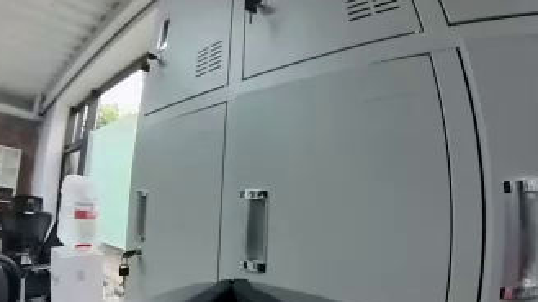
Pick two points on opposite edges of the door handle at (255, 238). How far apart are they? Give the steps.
Real span ≈ 10.9 cm
Opposite edges: (254, 190), (256, 271)
Span in the image = √((256 − 254)² + (271 − 190)²) = 81 px
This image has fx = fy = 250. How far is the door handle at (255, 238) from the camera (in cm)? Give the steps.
Depth = focal length × real span / span in the image = 250 × 10.9 / 81 = 33.6 cm
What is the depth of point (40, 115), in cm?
336.6
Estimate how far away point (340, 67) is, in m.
0.29
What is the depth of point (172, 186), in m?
0.44
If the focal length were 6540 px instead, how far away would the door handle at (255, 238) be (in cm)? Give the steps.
Depth = focal length × real span / span in the image = 6540 × 10.9 / 81 = 880.1 cm
